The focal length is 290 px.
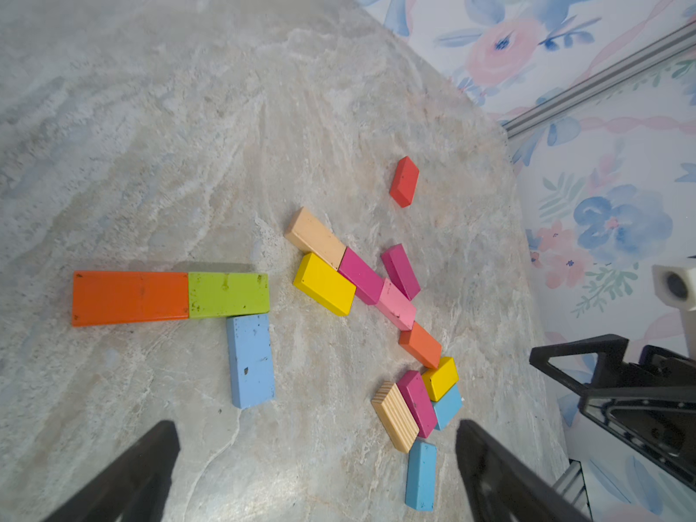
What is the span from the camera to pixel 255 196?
245mm

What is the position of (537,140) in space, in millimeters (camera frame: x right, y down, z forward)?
(434, -261, 733)

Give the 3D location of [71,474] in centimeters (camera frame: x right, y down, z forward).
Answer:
(-14.8, 10.7, 13.9)

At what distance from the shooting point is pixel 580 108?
2.246ft

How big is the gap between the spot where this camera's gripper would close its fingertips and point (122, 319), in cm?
13.7

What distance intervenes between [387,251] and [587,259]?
54.4 cm

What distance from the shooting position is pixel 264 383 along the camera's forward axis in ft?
0.679

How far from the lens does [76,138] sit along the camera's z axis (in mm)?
166

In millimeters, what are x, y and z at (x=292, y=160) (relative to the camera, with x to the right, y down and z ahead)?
(-56, -91, 280)

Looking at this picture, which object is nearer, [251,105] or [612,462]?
[251,105]

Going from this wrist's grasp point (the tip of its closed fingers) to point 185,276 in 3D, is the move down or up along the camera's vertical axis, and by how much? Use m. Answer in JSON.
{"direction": "up", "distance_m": 0.042}

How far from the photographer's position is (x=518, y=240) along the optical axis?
65.5 centimetres

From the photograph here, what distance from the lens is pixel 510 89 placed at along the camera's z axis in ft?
2.138

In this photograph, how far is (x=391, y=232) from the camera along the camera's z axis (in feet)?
1.197

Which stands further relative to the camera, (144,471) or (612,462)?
(612,462)

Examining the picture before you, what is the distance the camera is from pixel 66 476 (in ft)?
0.453

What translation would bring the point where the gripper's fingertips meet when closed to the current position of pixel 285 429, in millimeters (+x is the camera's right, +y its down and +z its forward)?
(-41, 73, 132)

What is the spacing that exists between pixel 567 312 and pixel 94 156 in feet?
2.670

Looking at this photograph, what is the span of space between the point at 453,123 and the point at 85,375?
0.595m

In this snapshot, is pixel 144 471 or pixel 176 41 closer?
pixel 144 471

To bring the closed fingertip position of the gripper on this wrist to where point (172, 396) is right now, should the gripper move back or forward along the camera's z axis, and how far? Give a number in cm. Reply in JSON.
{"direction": "forward", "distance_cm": 8.4}

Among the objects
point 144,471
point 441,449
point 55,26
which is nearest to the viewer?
point 144,471

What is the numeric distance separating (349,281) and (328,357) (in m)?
0.069

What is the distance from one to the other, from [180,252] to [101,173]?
6.5cm

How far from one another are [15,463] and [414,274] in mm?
363

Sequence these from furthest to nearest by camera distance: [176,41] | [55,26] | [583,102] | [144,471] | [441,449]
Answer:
[583,102] > [441,449] > [176,41] > [55,26] > [144,471]

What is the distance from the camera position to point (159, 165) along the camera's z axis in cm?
19.7
